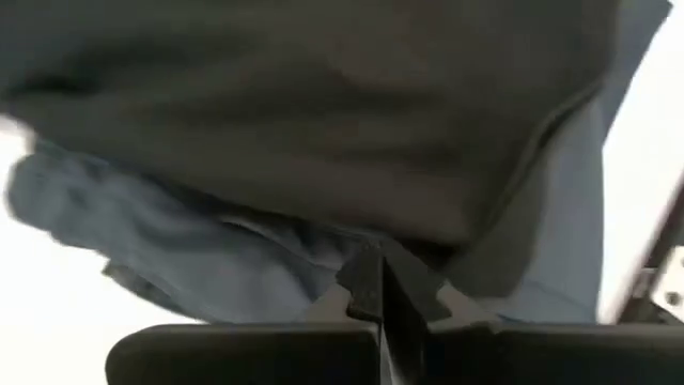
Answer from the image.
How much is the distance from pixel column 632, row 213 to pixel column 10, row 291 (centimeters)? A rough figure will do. Approx. 43 centimeters.
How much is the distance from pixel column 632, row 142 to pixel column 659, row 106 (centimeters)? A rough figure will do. Approx. 4 centimeters.
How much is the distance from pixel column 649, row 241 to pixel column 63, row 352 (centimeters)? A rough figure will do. Approx. 41 centimeters.
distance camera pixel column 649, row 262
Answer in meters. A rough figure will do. Approx. 0.26 meters.
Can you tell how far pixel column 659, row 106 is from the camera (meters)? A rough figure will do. Approx. 0.27 meters.
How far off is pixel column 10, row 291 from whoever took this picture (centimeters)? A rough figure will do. Approx. 21 centimeters.
